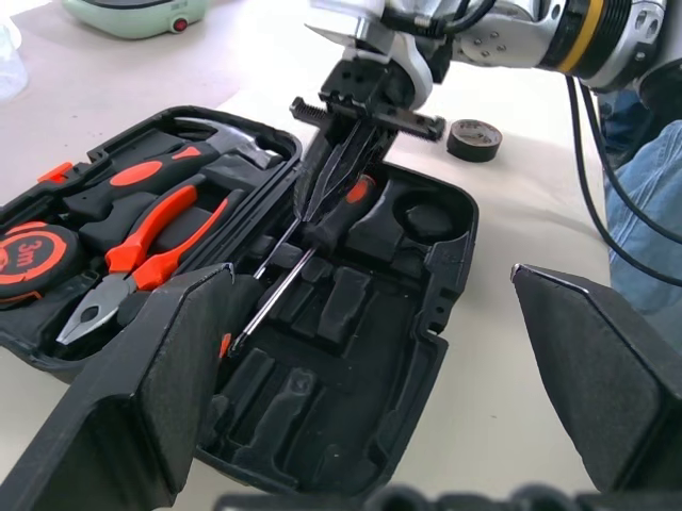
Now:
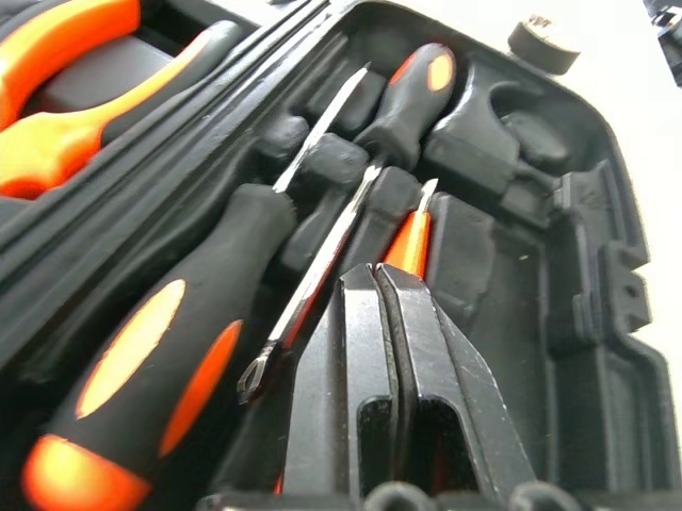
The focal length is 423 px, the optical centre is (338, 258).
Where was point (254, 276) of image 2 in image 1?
[238, 315]
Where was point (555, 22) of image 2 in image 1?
[487, 121]
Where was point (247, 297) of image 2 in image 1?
[235, 324]
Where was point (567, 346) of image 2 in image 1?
[408, 342]
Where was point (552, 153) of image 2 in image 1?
[437, 229]
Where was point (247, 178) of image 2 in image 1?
[242, 271]
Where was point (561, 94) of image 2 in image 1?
[449, 189]
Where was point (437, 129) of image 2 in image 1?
[352, 228]
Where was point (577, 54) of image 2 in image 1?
[496, 145]
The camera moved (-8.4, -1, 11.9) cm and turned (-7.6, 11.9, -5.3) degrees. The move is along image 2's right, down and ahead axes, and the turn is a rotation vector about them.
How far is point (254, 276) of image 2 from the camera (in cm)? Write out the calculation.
In image 1: (238, 315)
Lens distortion: small
Without the rotation = (238, 315) rotated by (7.6, -11.9, 5.3) degrees = (138, 246)
Shift in x = 138 - 254 = -116 px
Pixels from centre = 138 - 338 = -200 px
Depth = (focal length * move right - pixels from centre * move ahead) / shift = (423 * (-8.4) - (-200) * 11.9) / (-116) = (-3553.2 - (-2380)) / (-116) = -1173.2 / (-116) = 10.1 cm
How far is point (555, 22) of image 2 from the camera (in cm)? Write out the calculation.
In image 1: (487, 121)
Lens distortion: small
Without the rotation = (487, 121) rotated by (7.6, -11.9, 5.3) degrees = (413, 76)
Shift in x = 413 - 555 = -142 px
Pixels from centre = 413 - 338 = 75 px
Depth = (focal length * move right - pixels from centre * move ahead) / shift = (423 * (-8.4) - 75 * 11.9) / (-142) = (-3553.2 - 892.5) / (-142) = -4445.7 / (-142) = 31.3 cm
